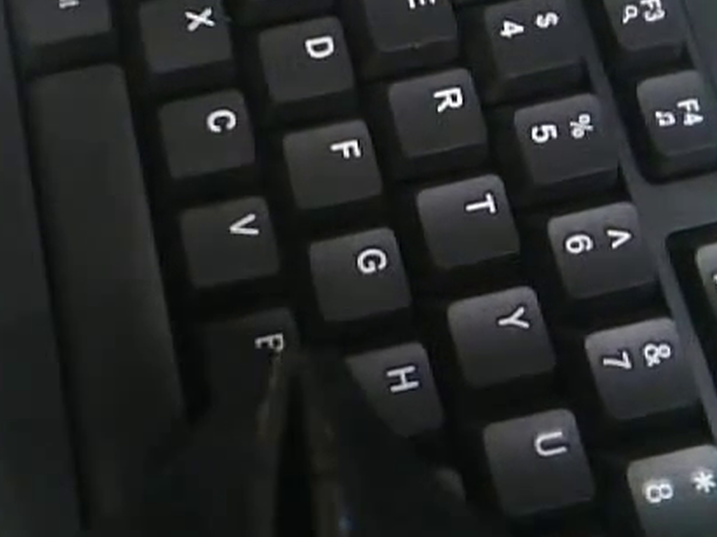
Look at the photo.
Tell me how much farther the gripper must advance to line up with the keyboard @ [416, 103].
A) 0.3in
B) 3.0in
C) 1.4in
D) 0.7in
C) 1.4in
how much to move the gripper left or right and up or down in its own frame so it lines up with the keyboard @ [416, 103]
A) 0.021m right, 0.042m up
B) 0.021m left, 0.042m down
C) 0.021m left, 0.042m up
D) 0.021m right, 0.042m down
A) 0.021m right, 0.042m up
